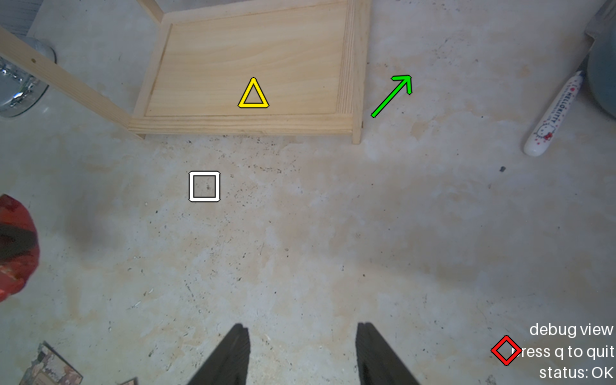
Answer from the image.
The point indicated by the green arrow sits 0.235 m from the camera.
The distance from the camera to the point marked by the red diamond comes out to 0.170 m.
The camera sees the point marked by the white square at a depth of 0.266 m.
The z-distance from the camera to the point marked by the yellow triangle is 0.254 m.
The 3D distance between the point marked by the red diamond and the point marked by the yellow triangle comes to 0.329 m.
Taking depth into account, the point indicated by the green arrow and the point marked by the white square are 0.262 m apart.
